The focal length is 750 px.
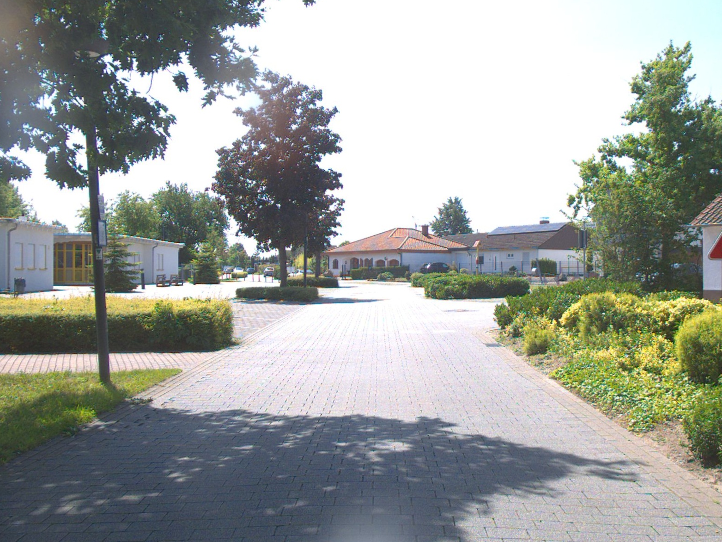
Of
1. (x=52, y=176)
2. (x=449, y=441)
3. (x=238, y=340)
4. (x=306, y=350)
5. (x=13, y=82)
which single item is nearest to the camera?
(x=449, y=441)

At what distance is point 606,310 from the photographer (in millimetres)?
11734

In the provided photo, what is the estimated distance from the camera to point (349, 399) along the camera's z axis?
8597mm

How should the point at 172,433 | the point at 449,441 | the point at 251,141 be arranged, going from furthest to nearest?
the point at 251,141 → the point at 172,433 → the point at 449,441

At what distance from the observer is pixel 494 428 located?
708 centimetres

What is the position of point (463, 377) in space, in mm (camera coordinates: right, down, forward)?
(1415, 1405, 10308)

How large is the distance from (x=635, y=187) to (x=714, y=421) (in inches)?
899

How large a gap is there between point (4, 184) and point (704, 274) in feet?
68.7

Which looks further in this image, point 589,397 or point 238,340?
point 238,340

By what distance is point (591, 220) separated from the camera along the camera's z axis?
85.8 feet

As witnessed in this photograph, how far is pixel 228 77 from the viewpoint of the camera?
7.32 metres

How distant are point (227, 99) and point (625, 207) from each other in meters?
22.3

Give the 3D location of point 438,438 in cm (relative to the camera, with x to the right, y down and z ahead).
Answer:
(69, 141, 659)

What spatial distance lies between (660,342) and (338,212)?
50906 millimetres

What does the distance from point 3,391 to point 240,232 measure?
2736 cm

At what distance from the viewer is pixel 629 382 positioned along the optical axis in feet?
27.4

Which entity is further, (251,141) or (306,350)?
(251,141)

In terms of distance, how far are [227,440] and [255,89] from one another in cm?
317

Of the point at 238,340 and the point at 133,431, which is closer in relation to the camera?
the point at 133,431

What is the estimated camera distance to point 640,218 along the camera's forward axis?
27376mm

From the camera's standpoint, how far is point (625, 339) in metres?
10.3

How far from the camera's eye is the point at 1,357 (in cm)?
1264

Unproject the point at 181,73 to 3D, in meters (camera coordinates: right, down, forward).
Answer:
(-1.74, -1.82, 7.32)
